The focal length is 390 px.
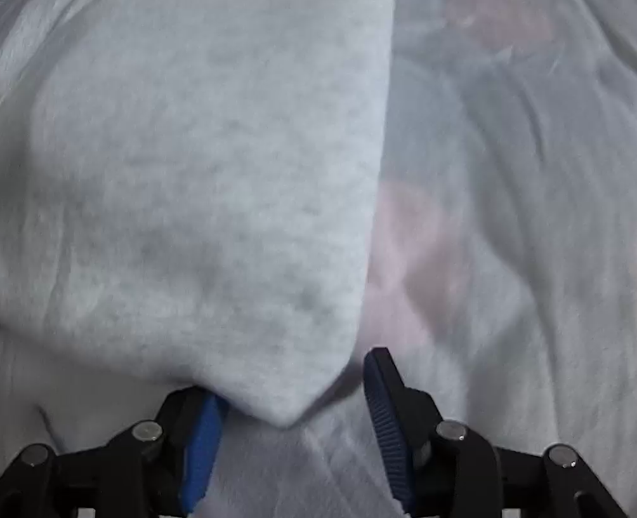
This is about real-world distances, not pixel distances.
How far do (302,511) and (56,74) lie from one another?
0.634ft

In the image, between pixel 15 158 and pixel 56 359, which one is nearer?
pixel 15 158

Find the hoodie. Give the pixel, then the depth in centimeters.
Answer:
(190,144), 11.2 centimeters

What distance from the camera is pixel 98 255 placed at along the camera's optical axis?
0.114m

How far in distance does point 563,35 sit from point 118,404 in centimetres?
30.5

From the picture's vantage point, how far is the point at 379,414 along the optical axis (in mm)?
100

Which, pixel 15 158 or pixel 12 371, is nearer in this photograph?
pixel 15 158

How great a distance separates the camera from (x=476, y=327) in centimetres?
13.2

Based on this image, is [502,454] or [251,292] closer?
[502,454]

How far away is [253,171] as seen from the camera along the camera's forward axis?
0.111m

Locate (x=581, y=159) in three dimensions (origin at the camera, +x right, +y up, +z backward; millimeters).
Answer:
(121, 44, -146)

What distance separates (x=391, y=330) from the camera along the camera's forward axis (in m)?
0.137

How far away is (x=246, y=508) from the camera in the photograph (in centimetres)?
12.1

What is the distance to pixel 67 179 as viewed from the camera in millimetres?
114

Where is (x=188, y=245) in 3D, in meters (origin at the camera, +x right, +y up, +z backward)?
(-0.037, 0.004, -0.108)

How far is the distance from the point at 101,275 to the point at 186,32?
0.095 meters

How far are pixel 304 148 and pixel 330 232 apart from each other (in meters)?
0.027

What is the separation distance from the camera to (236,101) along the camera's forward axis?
11.6 centimetres
